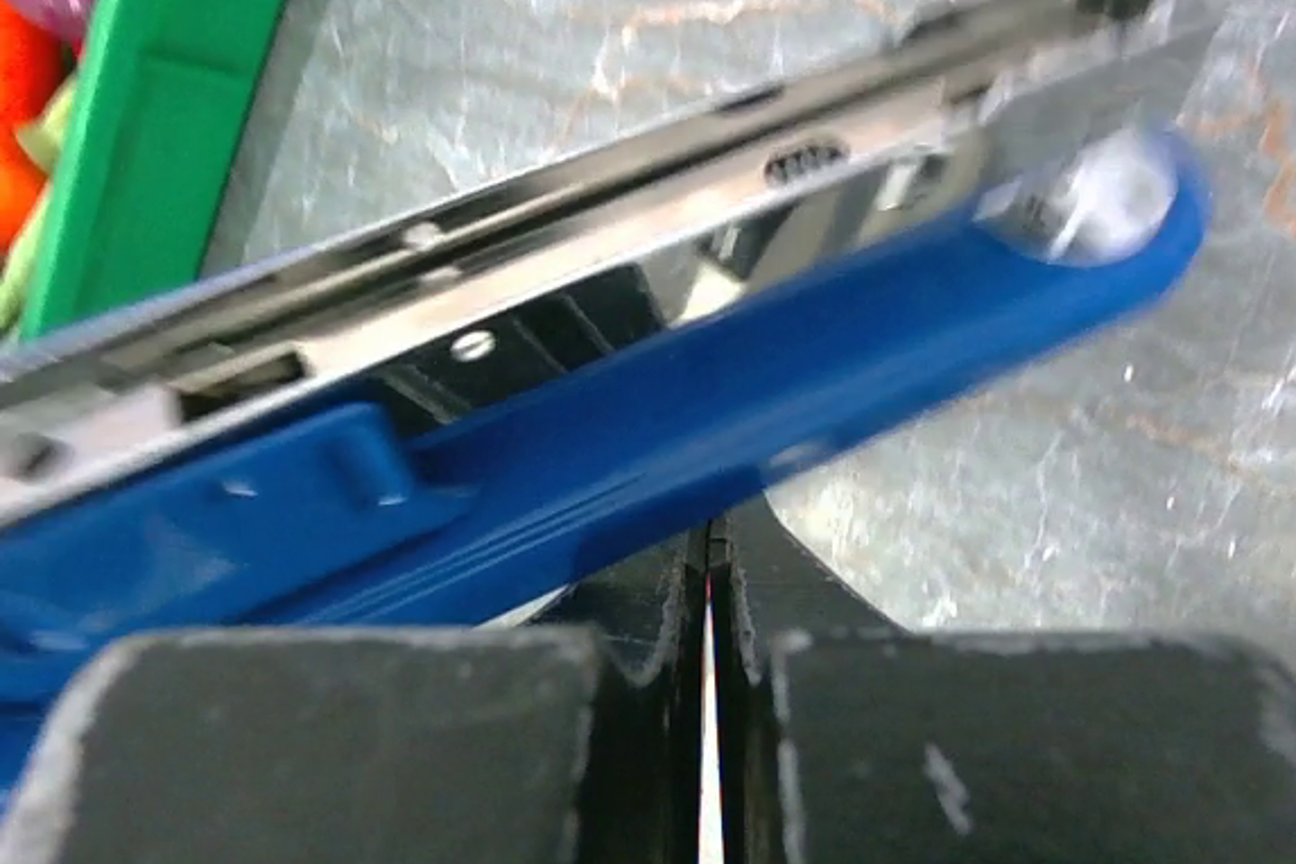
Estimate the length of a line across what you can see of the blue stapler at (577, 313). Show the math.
Physical size ≈ 4.2 cm
Opposite edges: (526, 172), (660, 537)
Size in the image = √((660 − 526)² + (537 − 172)²) = 389 px
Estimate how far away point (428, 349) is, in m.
0.08
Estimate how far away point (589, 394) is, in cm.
9.8
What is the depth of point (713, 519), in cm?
11.0
